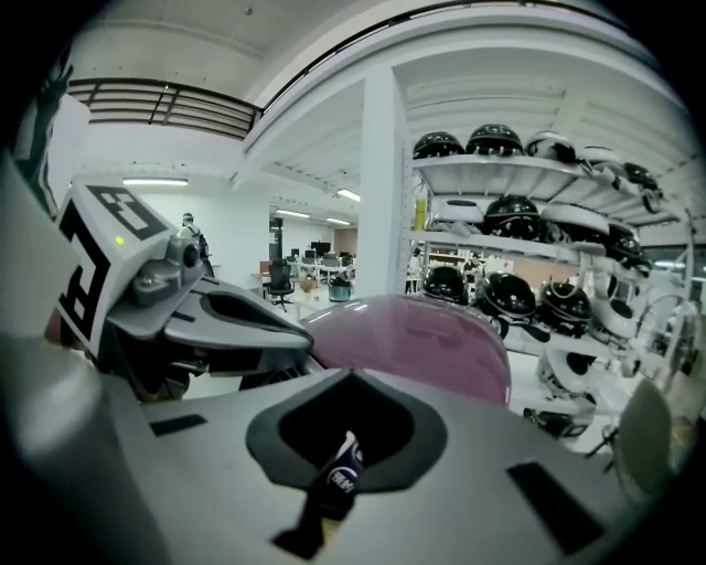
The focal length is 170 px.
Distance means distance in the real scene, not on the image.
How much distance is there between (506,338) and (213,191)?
187.59 inches

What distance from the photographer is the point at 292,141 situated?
157.2 cm

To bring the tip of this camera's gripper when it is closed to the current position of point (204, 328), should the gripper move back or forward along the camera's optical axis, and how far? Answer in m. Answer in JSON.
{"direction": "back", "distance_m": 0.030}

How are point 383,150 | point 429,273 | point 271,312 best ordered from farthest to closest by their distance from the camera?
1. point 429,273
2. point 383,150
3. point 271,312

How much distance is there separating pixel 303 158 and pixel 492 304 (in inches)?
122.54

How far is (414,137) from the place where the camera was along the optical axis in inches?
65.70

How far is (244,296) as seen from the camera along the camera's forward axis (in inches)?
5.09

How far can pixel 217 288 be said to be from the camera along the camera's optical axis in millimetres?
116

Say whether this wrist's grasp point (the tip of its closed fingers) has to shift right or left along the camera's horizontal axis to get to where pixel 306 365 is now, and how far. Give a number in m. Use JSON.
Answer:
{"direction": "left", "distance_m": 0.032}

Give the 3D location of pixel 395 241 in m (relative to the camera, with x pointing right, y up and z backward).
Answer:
(0.219, 0.234, -0.877)

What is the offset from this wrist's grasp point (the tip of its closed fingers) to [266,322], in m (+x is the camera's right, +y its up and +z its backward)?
(-0.066, 0.021, -0.021)

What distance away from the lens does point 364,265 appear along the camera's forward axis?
944 mm

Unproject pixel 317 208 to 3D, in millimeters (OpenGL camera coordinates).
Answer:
(-1240, 2504, -5146)

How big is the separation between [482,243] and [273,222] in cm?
646.3

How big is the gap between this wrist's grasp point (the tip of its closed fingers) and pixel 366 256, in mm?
849

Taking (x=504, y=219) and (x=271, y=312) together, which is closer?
(x=271, y=312)

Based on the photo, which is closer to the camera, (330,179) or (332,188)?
(330,179)

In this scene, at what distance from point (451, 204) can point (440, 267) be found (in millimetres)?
424

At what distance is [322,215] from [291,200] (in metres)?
1.10

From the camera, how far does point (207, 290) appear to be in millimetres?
105

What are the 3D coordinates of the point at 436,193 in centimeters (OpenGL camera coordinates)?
(67.5, 75.3, -121.3)

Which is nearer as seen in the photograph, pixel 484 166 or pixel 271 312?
pixel 271 312

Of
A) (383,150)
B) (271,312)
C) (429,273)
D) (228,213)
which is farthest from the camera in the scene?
(228,213)

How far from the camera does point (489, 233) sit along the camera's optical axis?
0.71 m

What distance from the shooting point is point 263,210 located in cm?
361.7

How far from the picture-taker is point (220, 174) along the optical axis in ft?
8.24

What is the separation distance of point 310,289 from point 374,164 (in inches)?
54.90
